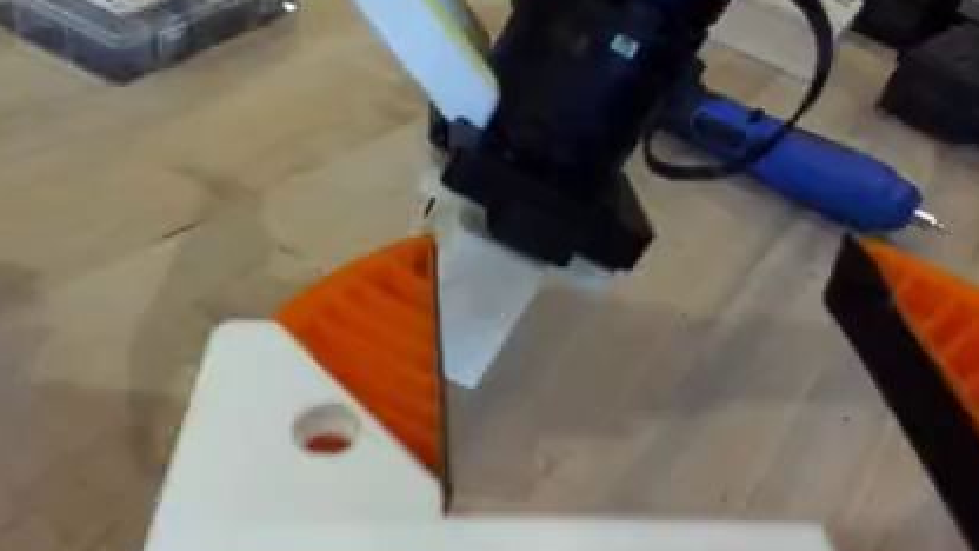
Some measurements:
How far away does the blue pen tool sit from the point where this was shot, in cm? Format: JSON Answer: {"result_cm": 55.9}
